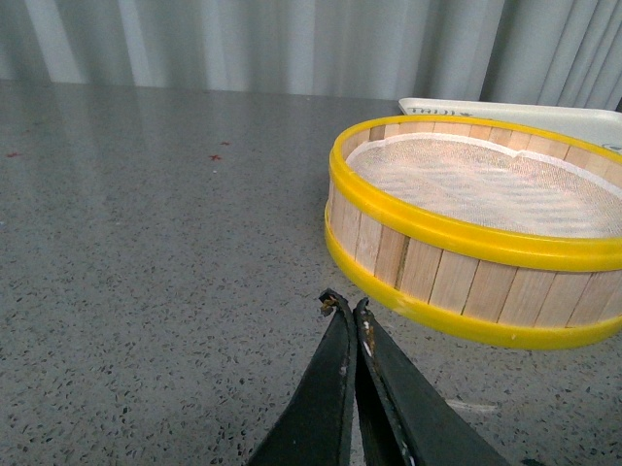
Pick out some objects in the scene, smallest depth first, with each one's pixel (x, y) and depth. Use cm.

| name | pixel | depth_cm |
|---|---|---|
| yellow rimmed wooden drum | [498, 233] | 17.8 |
| white plastic tray | [600, 127] | 60.7 |

